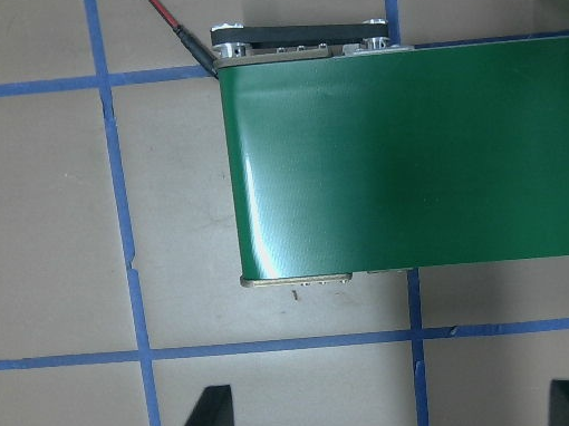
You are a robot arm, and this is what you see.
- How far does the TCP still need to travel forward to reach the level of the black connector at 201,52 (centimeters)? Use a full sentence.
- The along-axis distance from the fingertips to the black connector at 201,52 works out to 27.0cm.
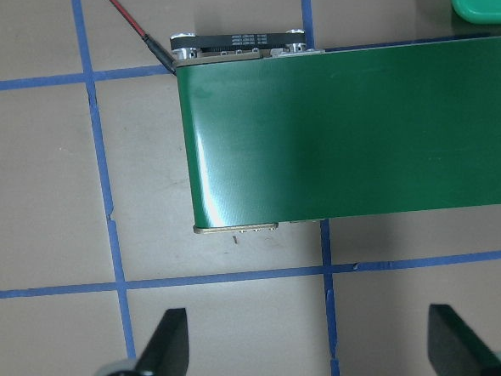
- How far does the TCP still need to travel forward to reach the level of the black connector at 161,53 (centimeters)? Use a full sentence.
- The along-axis distance from the fingertips to the black connector at 161,53 works out to 27.0cm.
